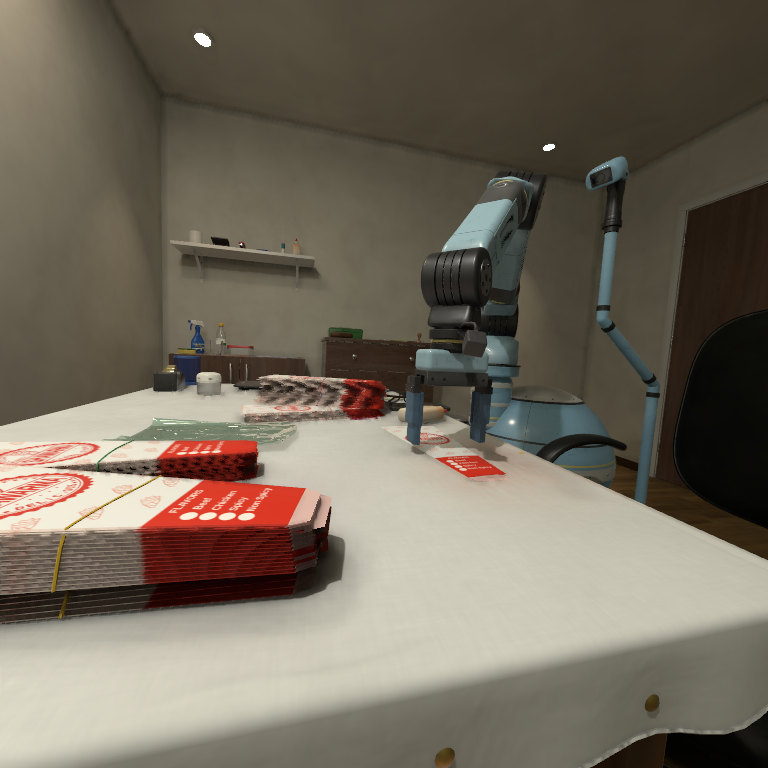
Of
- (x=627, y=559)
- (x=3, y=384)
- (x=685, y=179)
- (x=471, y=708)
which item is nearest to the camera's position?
(x=471, y=708)

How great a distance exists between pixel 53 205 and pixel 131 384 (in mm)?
966

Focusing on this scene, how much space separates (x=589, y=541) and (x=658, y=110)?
3114mm

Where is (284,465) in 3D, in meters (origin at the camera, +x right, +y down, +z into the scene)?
(-0.120, 0.098, 0.403)

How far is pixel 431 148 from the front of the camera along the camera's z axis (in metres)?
2.663

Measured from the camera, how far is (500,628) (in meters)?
0.174

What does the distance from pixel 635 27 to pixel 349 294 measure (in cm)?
208.6

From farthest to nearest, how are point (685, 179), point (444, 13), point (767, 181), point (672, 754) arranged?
point (685, 179) > point (767, 181) > point (444, 13) > point (672, 754)

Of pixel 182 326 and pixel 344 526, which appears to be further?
pixel 182 326

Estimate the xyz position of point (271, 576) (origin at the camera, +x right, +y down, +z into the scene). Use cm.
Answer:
(-6.6, 11.3, 19.6)

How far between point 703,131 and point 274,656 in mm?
3659

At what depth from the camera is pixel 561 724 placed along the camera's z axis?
0.163 m

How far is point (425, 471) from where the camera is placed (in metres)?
0.405

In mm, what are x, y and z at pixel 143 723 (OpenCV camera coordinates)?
(-88, 125, 123)

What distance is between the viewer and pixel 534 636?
170mm

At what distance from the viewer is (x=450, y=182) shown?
2762mm

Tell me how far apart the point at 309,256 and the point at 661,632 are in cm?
246.9

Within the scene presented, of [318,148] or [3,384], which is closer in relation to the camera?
[3,384]

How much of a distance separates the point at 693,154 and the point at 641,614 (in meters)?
3.520

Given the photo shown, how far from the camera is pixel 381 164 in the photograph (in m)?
2.616

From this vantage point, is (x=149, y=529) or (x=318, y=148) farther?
(x=318, y=148)

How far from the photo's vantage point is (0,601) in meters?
0.166

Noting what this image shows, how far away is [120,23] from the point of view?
1.740m
